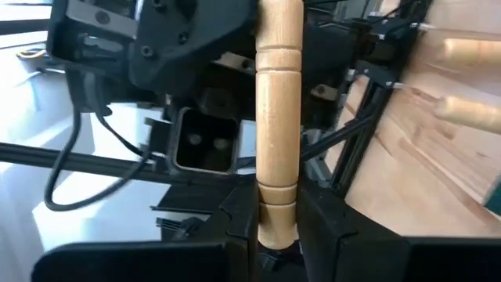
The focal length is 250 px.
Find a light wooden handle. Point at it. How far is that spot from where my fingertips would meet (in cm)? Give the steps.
Where the fingertips would meet: at (279, 184), depth: about 10.9 cm
Light wooden handle: at (459, 110), depth: about 18.3 cm
Ahead = object depth - fingertip depth = 18.3 - 10.9 = 7.4 cm
Right of the fingertips: about 13.9 cm
Down from the fingertips: about -4.0 cm
Total distance = sqrt(ahead^2 + right^2 + down^2) = sqrt(7.4^2 + 13.9^2 + (-4.0)^2) = 16.2 cm
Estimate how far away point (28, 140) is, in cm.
282.2
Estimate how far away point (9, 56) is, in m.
2.768
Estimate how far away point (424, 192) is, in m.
0.400
